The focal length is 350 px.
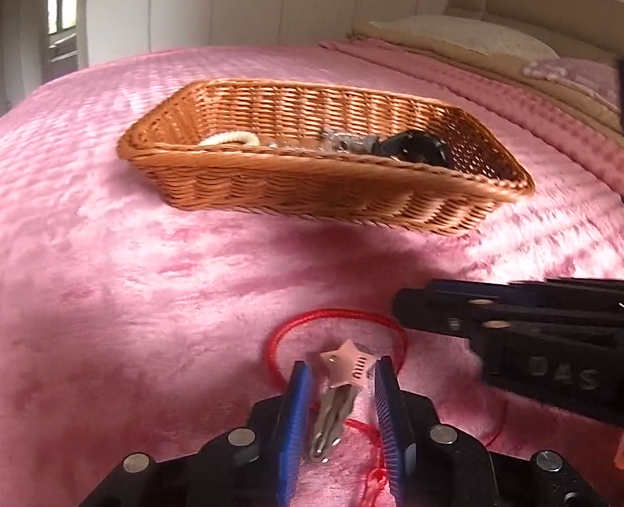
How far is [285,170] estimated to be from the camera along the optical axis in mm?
190

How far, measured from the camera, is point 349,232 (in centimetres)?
23.5

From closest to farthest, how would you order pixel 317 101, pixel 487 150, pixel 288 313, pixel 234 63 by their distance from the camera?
pixel 288 313 < pixel 487 150 < pixel 317 101 < pixel 234 63

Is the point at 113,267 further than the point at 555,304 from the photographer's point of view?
Yes

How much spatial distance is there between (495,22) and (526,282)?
5.783 ft

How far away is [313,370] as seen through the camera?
0.149 metres

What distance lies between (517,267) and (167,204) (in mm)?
262

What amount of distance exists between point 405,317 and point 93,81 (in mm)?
940

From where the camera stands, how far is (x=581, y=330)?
75mm

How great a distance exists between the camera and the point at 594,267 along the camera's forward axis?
0.232m

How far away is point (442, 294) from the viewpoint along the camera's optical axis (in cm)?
13.7

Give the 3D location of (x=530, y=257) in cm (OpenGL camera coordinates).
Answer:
(16.8, 0.0, -23.2)

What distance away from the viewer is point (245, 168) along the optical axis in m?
0.189

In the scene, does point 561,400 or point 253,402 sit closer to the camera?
point 561,400

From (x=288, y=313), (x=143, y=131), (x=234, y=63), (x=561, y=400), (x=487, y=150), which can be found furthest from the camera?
(x=234, y=63)

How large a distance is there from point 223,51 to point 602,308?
1195 mm

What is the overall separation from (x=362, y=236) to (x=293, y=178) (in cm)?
6.1

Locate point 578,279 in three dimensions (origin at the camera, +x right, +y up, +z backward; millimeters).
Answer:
(138, -11, -143)

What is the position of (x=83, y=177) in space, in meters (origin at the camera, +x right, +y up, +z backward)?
(-0.217, 0.076, -0.274)

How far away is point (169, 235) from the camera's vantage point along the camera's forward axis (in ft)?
0.710

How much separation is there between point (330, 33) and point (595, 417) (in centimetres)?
232.2

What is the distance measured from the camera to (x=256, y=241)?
21.8cm
